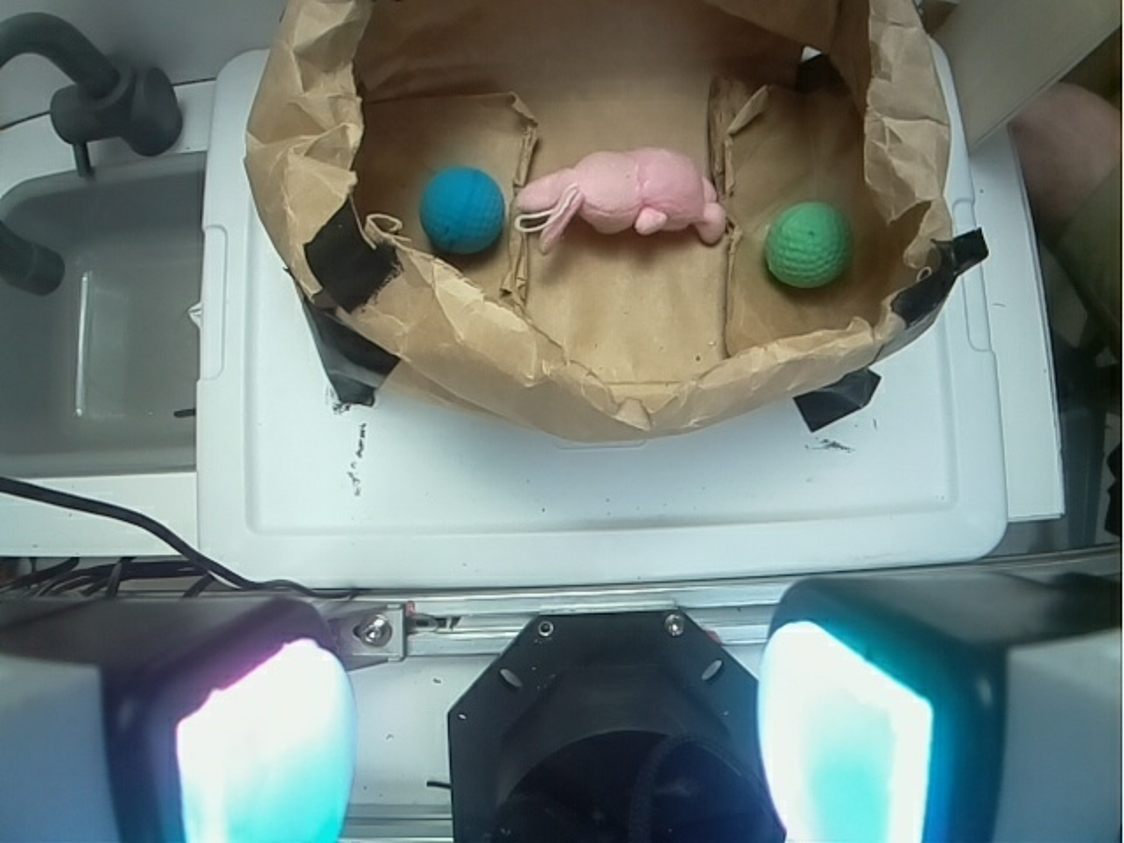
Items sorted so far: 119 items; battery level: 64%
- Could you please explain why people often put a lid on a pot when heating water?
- A lid keeps the heat in, so the water boils faster and uses less energy.
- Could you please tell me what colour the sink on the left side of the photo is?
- The sink on the left is grey.
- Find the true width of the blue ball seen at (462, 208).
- Measured across, the blue ball seen at (462, 208) comes to 4.0 cm.
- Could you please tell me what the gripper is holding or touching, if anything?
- Nothing at all.
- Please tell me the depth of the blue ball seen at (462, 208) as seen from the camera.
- The distance between the lens and the blue ball seen at (462, 208) is 26.9 cm.
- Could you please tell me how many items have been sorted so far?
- 119 items.
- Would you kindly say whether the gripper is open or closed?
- It is open.
